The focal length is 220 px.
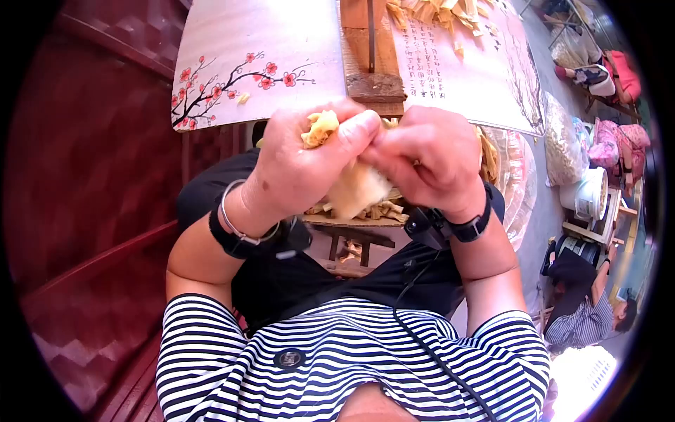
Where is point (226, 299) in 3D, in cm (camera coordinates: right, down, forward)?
(-15.3, 15.1, 26.2)

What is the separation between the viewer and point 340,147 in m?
0.13

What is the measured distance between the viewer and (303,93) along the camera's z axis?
221 millimetres

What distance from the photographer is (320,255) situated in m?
0.72

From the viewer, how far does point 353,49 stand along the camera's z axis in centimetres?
19.1

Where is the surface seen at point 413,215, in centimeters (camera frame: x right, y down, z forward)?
(9.6, 2.2, 23.7)

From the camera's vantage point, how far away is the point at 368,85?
0.619 ft

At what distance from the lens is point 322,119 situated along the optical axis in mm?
122

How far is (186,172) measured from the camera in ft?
1.20

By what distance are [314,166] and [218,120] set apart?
0.577ft

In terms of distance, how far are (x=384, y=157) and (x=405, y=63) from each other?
157 millimetres

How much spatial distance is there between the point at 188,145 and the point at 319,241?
514 millimetres

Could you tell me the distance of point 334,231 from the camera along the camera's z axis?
71.4 cm

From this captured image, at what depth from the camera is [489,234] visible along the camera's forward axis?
21.0 cm

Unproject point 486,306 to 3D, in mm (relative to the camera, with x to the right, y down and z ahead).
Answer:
(209, 149, 205)
